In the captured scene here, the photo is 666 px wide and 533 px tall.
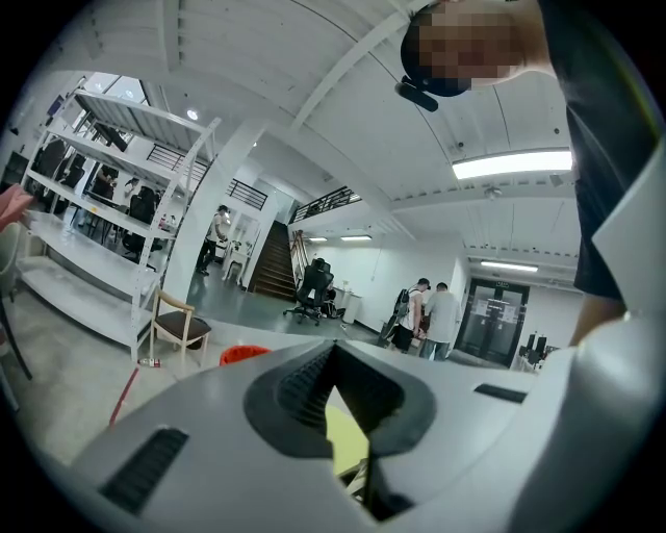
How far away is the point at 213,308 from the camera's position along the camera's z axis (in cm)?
164.2

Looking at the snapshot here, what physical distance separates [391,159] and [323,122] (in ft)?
3.12

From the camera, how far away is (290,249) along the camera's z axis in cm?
415.5

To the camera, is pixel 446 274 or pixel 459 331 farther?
pixel 459 331

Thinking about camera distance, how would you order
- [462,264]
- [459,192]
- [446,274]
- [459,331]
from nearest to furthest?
[459,192] < [446,274] < [462,264] < [459,331]

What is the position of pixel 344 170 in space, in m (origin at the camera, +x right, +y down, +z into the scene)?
(0.159, -1.350, 1.993)

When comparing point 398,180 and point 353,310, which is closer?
point 398,180

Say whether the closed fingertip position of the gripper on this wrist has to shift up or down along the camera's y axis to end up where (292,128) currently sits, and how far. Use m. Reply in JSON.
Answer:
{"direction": "up", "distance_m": 1.676}

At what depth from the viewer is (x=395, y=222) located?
8.985ft

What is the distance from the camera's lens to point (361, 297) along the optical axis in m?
3.81

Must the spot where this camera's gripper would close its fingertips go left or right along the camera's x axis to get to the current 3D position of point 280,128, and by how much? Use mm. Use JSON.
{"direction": "left", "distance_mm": 629}

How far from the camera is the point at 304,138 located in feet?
5.26

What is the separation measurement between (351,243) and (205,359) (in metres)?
4.21

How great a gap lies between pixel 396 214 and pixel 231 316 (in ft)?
9.88

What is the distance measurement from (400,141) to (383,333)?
115.90 inches

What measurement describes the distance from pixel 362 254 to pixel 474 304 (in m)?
3.76

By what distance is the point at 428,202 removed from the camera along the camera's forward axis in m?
2.00

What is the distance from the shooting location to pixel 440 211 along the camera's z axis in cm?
225.6

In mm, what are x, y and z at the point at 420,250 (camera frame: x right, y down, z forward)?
(1858, -344, 3082)

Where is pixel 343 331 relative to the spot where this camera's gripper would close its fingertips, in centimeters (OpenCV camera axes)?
(18.3, 115.6, 267.1)

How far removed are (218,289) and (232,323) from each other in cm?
121.0

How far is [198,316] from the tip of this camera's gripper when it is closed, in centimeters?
190.1

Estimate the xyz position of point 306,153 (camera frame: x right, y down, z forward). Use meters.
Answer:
(-0.346, -1.445, 1.738)

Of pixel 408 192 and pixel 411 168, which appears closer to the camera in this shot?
pixel 411 168

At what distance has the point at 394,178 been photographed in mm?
2002

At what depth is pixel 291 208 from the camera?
17.159 feet

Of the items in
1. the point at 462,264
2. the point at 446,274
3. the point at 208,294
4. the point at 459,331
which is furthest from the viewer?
the point at 459,331
